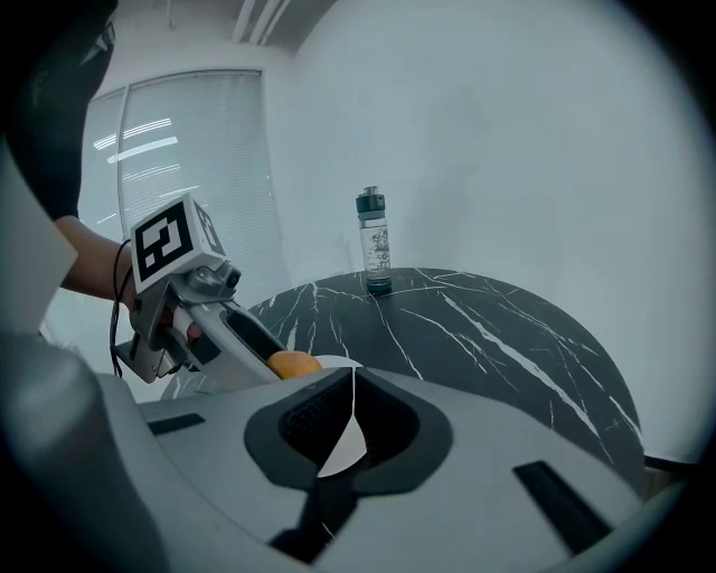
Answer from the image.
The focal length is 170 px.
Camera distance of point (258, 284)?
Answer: 120.1 cm
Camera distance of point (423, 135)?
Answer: 48.8 cm
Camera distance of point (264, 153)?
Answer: 97.8 cm
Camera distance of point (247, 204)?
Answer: 101.7 cm
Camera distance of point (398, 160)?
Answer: 60.1 cm
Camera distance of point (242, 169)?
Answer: 92.2 cm
